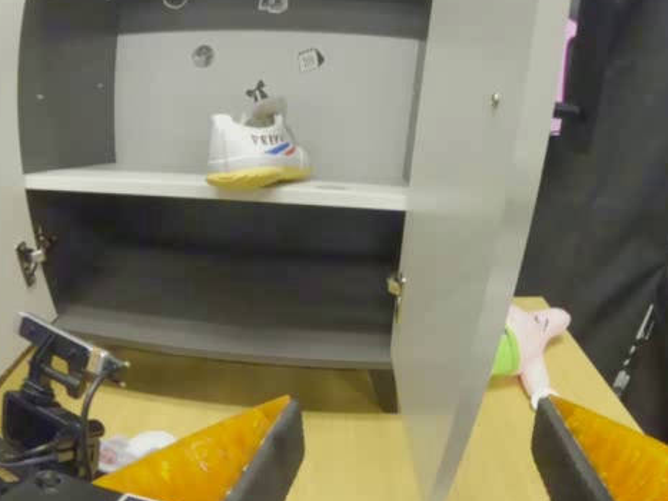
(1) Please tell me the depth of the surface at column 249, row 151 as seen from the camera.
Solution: Roughly 404 mm from the viewpoint.
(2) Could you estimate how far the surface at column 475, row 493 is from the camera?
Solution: It's 443 mm away.
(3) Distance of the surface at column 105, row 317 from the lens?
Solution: Its depth is about 565 mm.
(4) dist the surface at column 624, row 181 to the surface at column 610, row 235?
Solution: Roughly 161 mm.
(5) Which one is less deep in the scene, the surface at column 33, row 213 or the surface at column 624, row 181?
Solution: Going with the surface at column 33, row 213.
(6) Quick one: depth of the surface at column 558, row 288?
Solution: The depth is 1061 mm.
